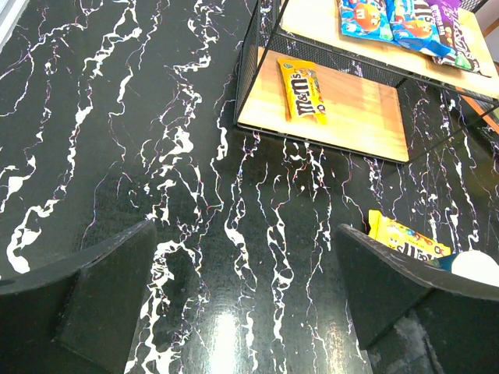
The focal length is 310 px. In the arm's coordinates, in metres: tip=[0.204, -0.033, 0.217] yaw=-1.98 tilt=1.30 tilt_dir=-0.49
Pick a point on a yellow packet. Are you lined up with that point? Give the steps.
Yellow packet: pixel (304, 97)
Where the gripper would land if it went straight down: (193, 281)
Gap right in the image ≈ 0.134 m
Gap up in the image ≈ 0.262 m
Image right, in the arm's axes = (cos(yaw), sin(yaw)) = (cos(-1.98), sin(-1.98)) = (-0.398, -0.917)
Image up, in the arm's axes = (-sin(yaw), cos(yaw)) = (0.917, -0.398)
Move = gap right × image right + gap up × image up = 0.134 × (-0.398, -0.917) + 0.262 × (0.917, -0.398) = (0.187, -0.227) m
Target = tip + move = (0.204, -0.033) + (0.187, -0.227) = (0.391, -0.260) m
Length of the move = √(0.187² + (-0.227)²) = 0.294 m
Lined up (within 0.02 m)? 0.294 ≥ 0.02, so no
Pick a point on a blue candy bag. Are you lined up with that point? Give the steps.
Blue candy bag: pixel (364, 19)
Where the gripper would land if it went straight down: (193, 281)
Gap right in the image ≈ 0.129 m
Gap up in the image ≈ 0.239 m
Image right, in the arm's axes = (cos(yaw), sin(yaw)) = (cos(-1.98), sin(-1.98)) = (-0.398, -0.917)
Image up, in the arm's axes = (-sin(yaw), cos(yaw)) = (0.917, -0.398)
Move = gap right × image right + gap up × image up = 0.129 × (-0.398, -0.917) + 0.239 × (0.917, -0.398) = (0.168, -0.213) m
Target = tip + move = (0.204, -0.033) + (0.168, -0.213) = (0.372, -0.246) m
Length of the move = √(0.168² + (-0.213)²) = 0.271 m
Lined up (within 0.02 m)? 0.271 ≥ 0.02, so no
